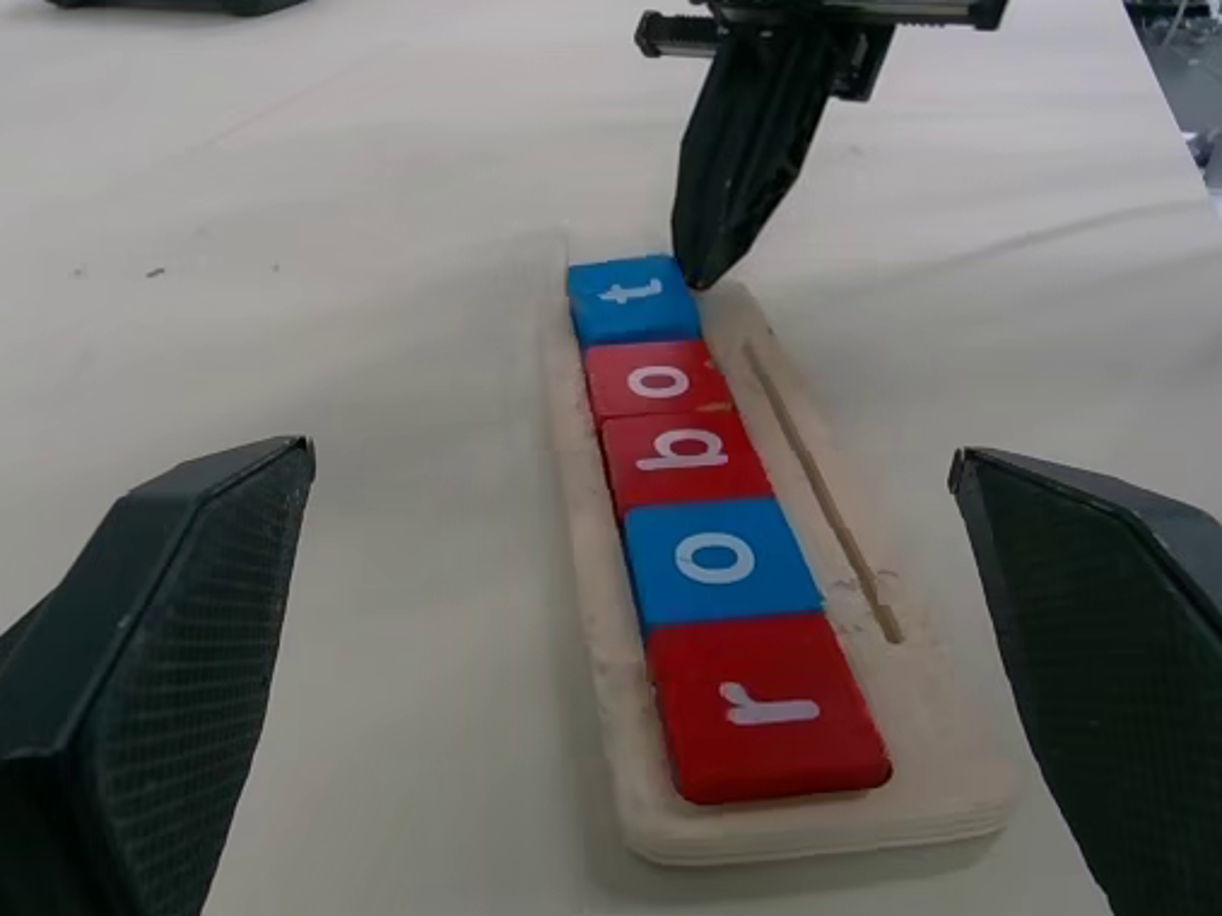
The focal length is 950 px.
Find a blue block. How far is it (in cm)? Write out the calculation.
Pixel: (721, 558)
Endpoints: (633, 570), (801, 552)
Apparent size = √((801 − 633)² + (570 − 552)²) = 169 px
Real size ≈ 3.3 cm
Distance = focal length × real size / apparent size = 950 × 3.3 / 169 = 18.6 cm
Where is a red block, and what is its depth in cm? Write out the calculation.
Pixel: (765, 712)
Endpoints: (663, 719), (862, 698)
Apparent size = √((862 − 663)² + (719 − 698)²) = 200 px
Real size ≈ 3.4 cm
Distance = focal length × real size / apparent size = 950 × 3.4 / 200 = 16.1 cm
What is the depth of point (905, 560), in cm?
19.5
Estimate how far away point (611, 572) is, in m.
0.193
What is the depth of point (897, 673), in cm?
17.1
